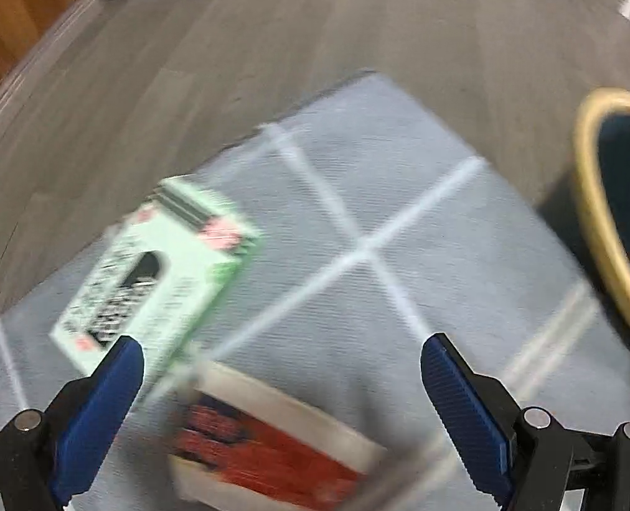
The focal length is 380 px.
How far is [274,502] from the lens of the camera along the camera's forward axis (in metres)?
0.156

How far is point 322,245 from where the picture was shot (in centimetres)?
23.0

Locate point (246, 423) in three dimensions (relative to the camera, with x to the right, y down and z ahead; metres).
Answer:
(-0.033, 0.085, 0.179)

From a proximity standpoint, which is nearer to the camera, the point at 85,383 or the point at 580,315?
the point at 85,383

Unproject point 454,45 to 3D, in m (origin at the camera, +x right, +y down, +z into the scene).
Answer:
(0.287, -0.415, 0.648)

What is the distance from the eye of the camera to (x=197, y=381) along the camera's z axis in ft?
0.660

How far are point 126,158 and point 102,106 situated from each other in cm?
15.1

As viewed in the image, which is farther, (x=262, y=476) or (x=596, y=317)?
(x=596, y=317)

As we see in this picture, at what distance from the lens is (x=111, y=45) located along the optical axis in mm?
639

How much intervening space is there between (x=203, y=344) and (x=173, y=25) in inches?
28.78

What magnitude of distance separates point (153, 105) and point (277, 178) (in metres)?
0.453

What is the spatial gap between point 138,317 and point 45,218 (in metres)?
0.445

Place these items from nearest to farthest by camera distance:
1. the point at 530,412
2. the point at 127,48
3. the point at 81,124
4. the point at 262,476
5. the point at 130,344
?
the point at 530,412 → the point at 130,344 → the point at 262,476 → the point at 81,124 → the point at 127,48

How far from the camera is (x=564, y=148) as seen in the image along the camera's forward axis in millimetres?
561

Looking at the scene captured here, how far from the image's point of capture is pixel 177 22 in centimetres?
66.0

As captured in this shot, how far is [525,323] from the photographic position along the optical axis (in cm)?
21.1

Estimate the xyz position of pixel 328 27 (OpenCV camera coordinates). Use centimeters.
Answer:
(3.4, -44.2, 65.2)

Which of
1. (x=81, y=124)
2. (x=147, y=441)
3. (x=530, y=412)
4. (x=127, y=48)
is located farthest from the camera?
(x=127, y=48)

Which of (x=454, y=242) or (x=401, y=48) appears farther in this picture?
(x=401, y=48)

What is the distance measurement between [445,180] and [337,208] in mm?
77

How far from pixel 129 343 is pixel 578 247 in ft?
0.922

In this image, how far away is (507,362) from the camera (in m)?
0.203

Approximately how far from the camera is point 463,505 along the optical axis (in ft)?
0.570
